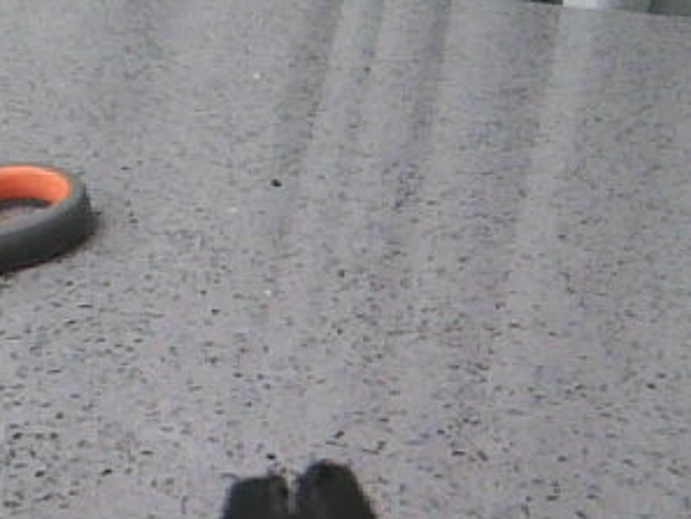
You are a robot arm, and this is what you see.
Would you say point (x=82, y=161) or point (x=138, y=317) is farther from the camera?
Point (x=82, y=161)
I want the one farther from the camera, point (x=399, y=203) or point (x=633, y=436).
Point (x=399, y=203)
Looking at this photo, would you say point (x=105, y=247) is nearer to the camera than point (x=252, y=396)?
No
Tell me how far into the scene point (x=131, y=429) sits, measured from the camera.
24.8 cm
